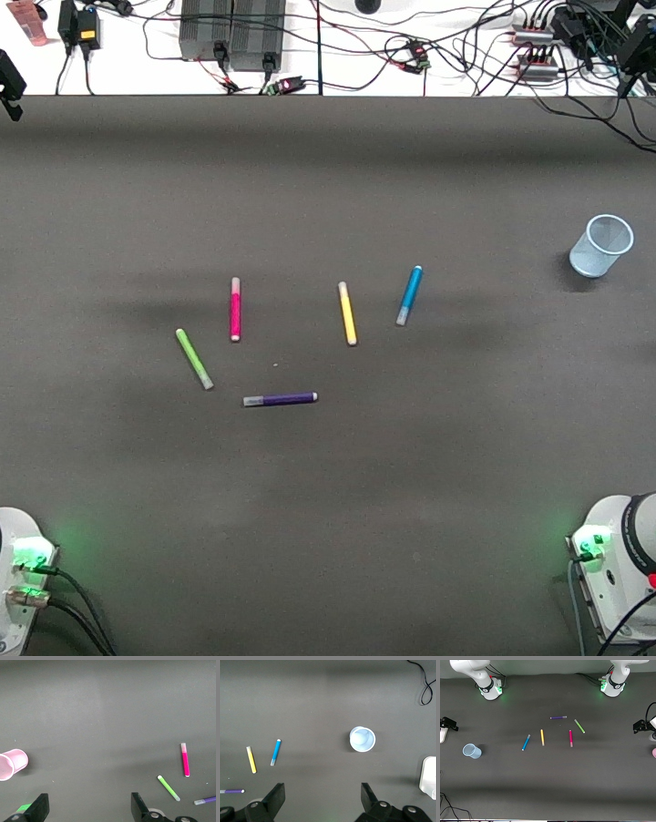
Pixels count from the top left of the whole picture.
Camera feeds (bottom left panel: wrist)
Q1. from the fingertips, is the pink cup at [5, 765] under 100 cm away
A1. Yes.

